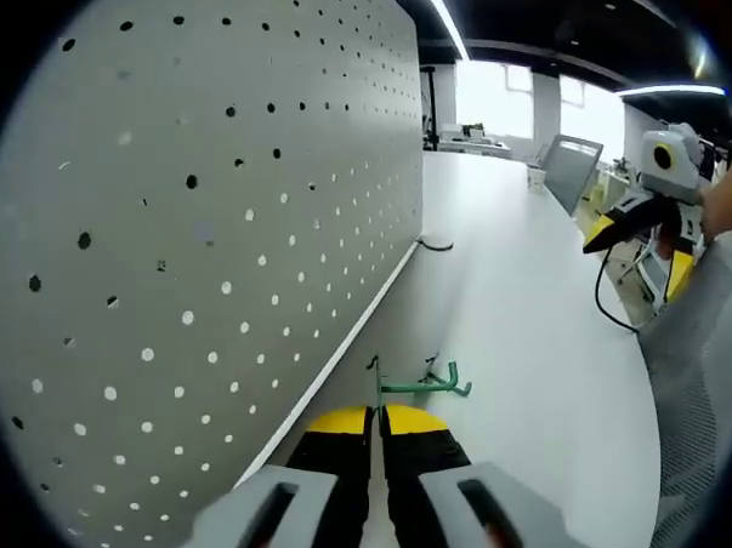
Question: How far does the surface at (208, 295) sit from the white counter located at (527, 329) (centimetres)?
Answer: 28.5 centimetres

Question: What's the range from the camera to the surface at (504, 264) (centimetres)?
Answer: 34.4 centimetres

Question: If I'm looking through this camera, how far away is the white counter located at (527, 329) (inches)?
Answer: 9.2 inches

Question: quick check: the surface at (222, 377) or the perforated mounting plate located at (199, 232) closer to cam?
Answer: the perforated mounting plate located at (199, 232)

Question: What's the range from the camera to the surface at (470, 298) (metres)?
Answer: 0.287 metres

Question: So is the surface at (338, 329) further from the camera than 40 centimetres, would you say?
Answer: no

